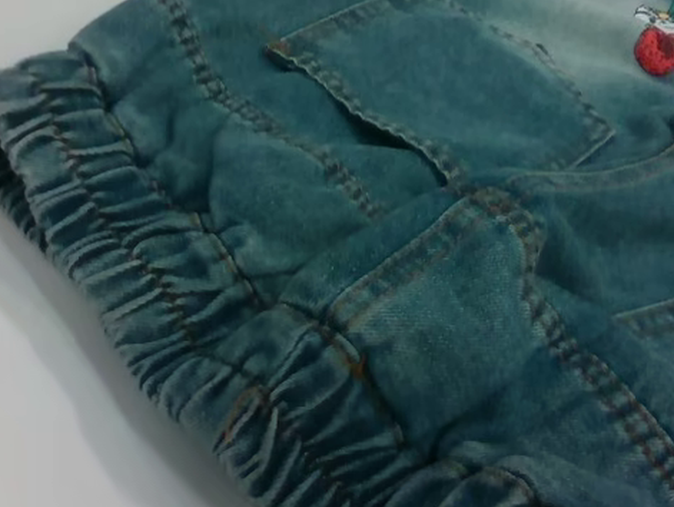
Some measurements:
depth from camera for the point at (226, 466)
21.1 cm
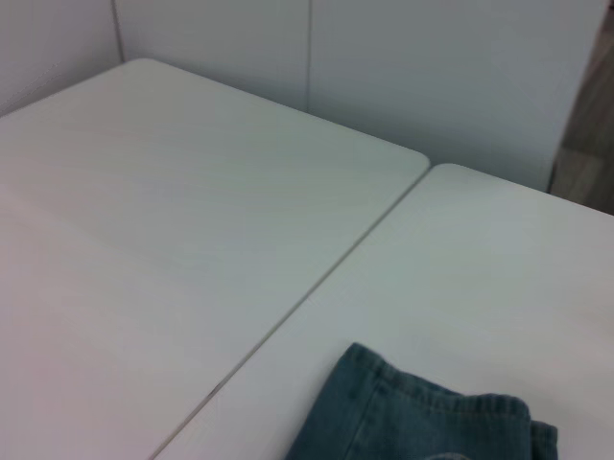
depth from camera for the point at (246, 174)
81.1 cm
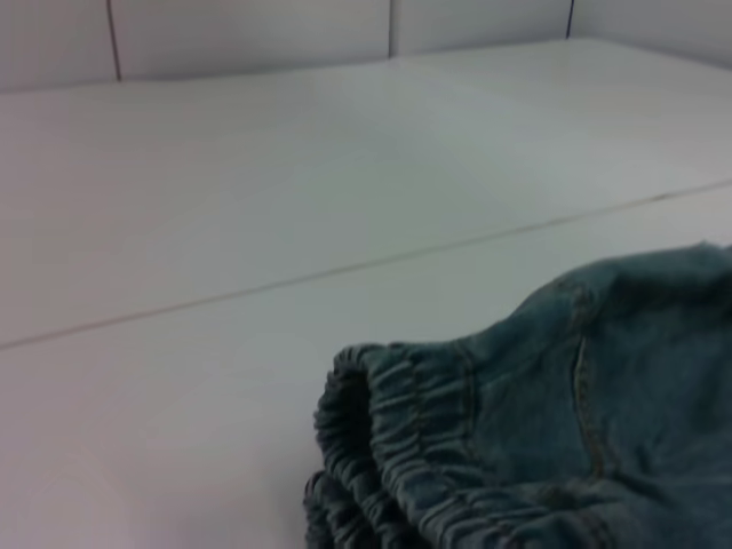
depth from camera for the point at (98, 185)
58.9 cm
